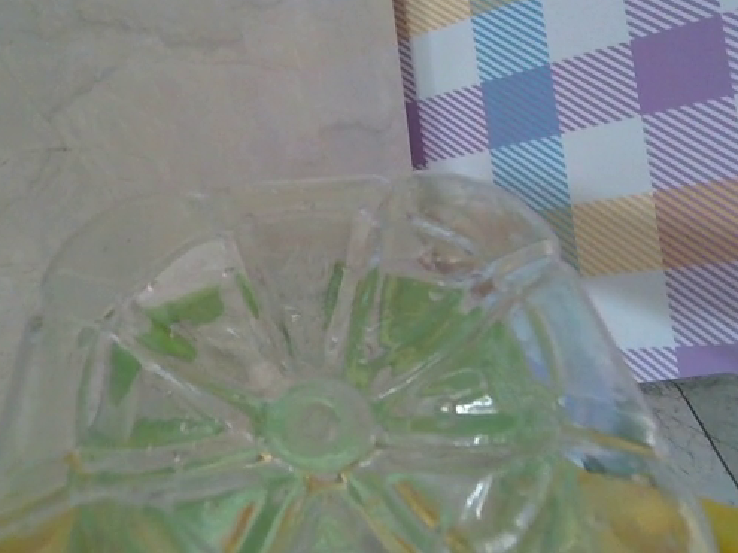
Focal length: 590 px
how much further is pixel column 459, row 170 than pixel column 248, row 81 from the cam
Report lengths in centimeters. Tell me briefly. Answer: By about 33.1 centimetres.
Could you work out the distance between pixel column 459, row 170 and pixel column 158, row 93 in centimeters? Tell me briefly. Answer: Best guess: 48.9 centimetres.
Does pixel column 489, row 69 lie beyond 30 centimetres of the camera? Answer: yes
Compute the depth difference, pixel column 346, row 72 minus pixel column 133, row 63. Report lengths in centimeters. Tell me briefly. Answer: By about 24.9 centimetres.
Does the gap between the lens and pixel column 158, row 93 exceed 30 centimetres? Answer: yes
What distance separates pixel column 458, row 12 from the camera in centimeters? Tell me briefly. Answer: Estimated at 77.2 centimetres.
